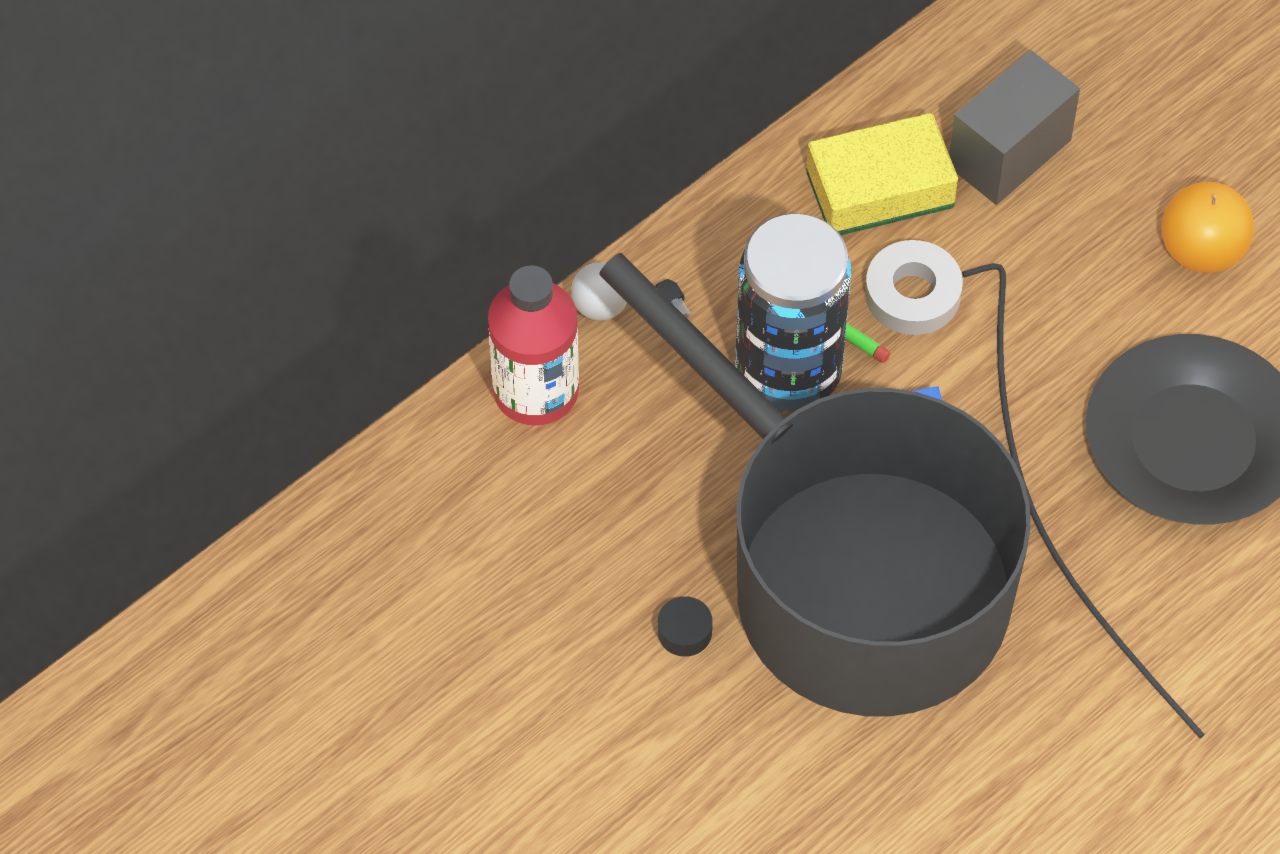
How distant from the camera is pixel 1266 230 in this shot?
9.110 ft

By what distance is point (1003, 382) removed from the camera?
2.705m

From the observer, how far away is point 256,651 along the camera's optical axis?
2601 mm

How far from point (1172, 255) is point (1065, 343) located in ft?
0.341

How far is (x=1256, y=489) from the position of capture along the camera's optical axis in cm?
265.2

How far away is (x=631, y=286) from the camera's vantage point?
2.587 m

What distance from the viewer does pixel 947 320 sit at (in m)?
2.732

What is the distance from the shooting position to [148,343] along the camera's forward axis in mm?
2983

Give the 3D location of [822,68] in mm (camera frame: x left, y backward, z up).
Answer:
(-173, -3526, 340)

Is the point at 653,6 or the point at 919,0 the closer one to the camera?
the point at 653,6

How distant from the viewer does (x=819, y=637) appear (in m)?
2.488

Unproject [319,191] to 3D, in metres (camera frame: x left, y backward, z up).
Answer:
(0.260, -3.011, 0.191)

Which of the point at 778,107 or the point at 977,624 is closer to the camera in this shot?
the point at 977,624

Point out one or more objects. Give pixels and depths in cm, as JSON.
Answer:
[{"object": "cap", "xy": [684, 626], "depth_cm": 259.1}, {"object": "bottle", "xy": [534, 348], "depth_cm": 260.5}]

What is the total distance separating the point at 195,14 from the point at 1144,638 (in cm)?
81.9

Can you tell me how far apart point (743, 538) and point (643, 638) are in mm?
135

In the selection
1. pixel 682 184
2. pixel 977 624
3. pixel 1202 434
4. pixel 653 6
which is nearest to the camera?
pixel 977 624

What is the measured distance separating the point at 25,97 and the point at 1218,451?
0.888 m
